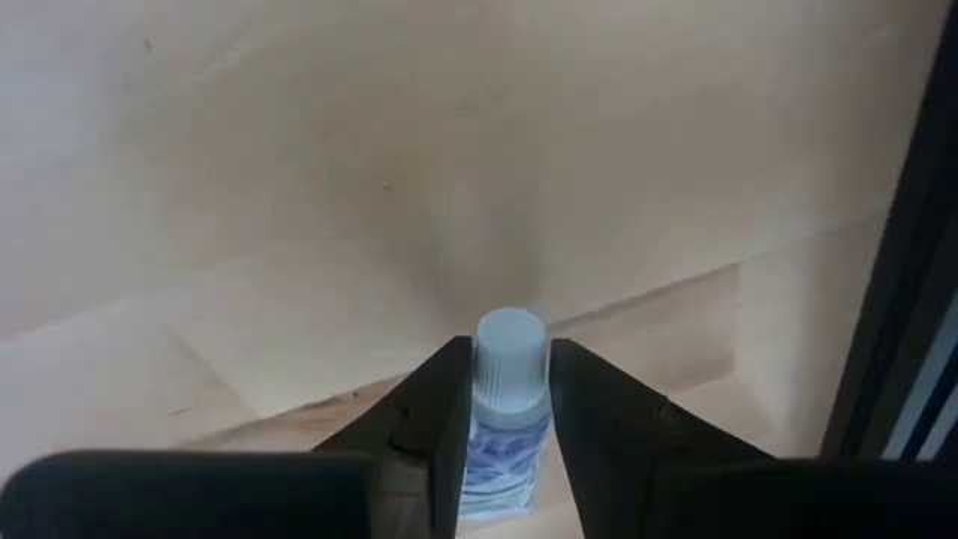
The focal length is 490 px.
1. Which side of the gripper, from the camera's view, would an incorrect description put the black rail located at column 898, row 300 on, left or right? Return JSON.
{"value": "left"}
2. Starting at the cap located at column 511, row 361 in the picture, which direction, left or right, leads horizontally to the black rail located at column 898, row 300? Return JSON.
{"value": "right"}
